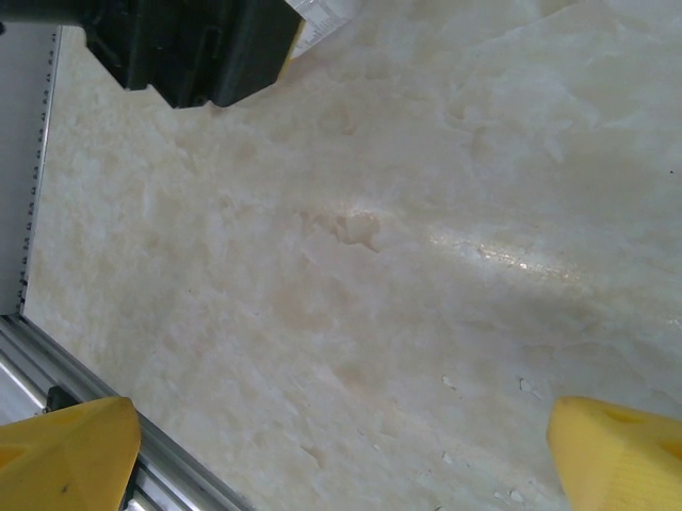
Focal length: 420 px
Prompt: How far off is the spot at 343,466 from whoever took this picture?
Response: 33.7 cm, roughly.

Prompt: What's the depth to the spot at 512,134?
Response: It's roughly 26.7 cm from the lens.

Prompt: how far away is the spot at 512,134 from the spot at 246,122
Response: Somewhere around 23.4 cm.

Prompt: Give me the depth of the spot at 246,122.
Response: The spot at 246,122 sits about 38.5 cm away.

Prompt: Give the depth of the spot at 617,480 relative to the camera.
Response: The depth is 7.2 cm.

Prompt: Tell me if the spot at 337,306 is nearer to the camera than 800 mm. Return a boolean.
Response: true

